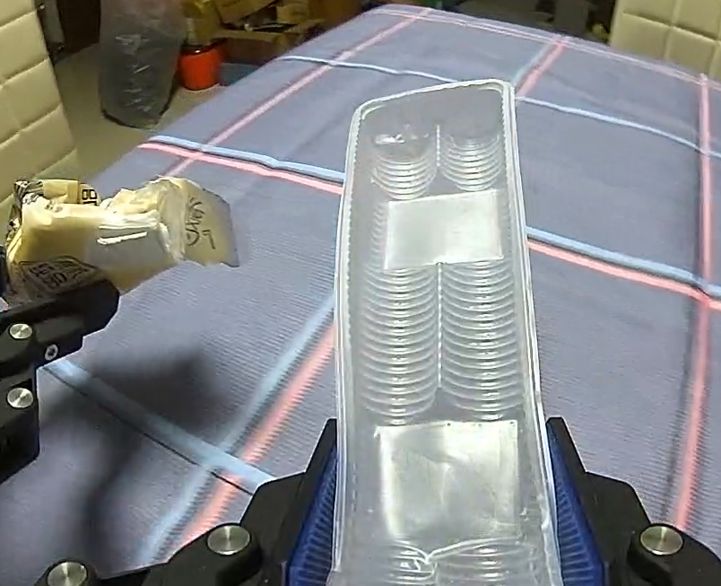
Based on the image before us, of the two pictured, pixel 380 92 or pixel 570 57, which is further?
pixel 570 57

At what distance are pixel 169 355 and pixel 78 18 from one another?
3.763m

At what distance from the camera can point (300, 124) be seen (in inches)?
14.41

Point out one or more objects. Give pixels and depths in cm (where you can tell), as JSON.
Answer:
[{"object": "plastic bag", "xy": [137, 36], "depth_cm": 196.0}, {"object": "long clear plastic tray", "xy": [442, 377]}]

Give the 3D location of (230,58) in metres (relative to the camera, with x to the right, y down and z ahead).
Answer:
(-0.614, -1.044, 2.295)

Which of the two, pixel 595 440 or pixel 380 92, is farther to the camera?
pixel 380 92

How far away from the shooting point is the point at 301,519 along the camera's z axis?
0.284 feet

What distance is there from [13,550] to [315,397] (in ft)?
0.448

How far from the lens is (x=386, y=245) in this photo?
165 millimetres

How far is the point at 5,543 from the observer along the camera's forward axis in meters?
0.162

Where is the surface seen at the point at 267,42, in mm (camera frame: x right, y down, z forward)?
(-421, -1051, 2160)

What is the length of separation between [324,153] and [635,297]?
0.662ft

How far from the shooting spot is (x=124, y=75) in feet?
6.656

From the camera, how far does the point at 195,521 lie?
0.564 feet

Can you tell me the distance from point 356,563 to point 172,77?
244.7cm

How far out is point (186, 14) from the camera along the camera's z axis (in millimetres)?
2134

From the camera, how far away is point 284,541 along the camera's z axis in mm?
81

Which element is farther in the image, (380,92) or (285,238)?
(380,92)
